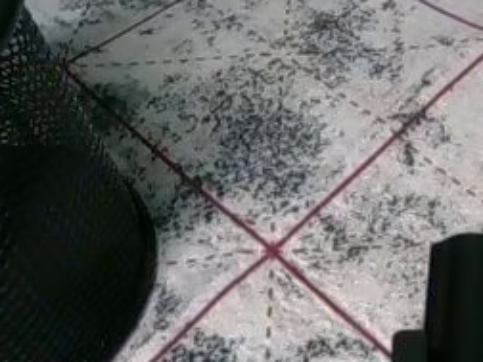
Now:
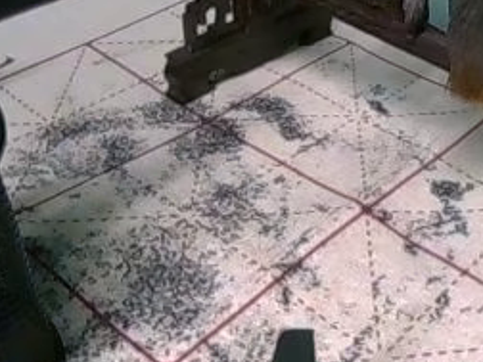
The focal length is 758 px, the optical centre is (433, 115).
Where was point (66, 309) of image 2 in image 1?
[149, 172]
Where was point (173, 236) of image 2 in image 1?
[267, 80]
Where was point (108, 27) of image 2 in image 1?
out of view
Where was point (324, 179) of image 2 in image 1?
[443, 2]
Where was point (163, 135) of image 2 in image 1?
out of view
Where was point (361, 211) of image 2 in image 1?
out of view
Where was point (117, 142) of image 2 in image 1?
out of view
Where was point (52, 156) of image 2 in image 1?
out of view
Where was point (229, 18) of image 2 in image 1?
out of view
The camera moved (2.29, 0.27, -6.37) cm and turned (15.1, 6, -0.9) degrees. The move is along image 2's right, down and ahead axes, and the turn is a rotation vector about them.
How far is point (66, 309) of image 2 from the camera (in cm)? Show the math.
In image 1: (149, 172)
Lens distortion: small
Without the rotation = (149, 172) rotated by (-15.1, -6, 0.9) degrees = (31, 384)
Parallax in y = 384 − 309 = 75 px
Pixels from centre = 384 − 115 = 269 px
Depth = (focal length × move down − pixels from centre × move ahead) / parallax = (758 × 0.27 − 269 × (-6.37)) / 75 = (204.66 − (-1713.53)) / 75 = 1918.19 / 75 = 25.6 cm
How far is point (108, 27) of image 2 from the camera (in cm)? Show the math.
In image 1: out of view, so can't triangulate
Depth ≈ 41.4 cm
